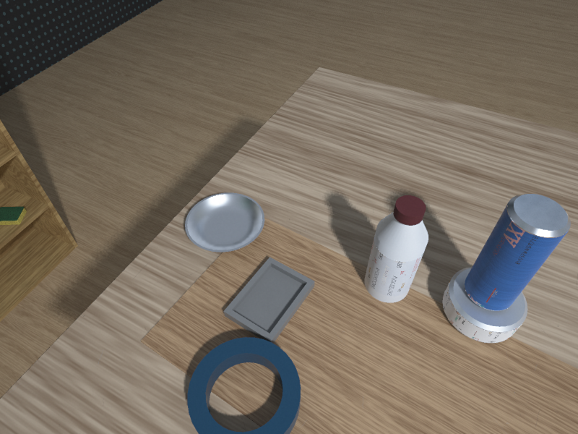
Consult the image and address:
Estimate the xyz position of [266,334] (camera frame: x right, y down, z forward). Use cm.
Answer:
(-2.5, 13.1, 46.1)

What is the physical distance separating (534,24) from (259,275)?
11.328ft

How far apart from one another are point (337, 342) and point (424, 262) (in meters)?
0.166

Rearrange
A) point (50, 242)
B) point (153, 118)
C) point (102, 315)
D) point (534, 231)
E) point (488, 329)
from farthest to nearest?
point (153, 118) > point (50, 242) > point (102, 315) > point (488, 329) > point (534, 231)

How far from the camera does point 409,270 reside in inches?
17.81

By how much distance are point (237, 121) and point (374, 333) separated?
192.7 centimetres

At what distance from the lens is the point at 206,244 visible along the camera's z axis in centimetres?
55.2

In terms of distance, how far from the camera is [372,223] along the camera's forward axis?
1.932 feet

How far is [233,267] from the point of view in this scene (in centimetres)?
53.6

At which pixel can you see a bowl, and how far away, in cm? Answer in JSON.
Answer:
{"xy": [225, 222], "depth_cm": 58.3}

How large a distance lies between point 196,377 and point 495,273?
1.041 ft

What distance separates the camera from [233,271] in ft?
1.745

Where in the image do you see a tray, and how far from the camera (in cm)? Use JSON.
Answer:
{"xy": [269, 300], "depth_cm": 50.0}

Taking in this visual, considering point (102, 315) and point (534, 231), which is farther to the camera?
point (102, 315)

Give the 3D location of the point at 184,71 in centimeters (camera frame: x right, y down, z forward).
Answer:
(-65.6, -91.0, 260.2)

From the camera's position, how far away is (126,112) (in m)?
2.306

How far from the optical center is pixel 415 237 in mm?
423

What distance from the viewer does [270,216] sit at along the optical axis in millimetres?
598
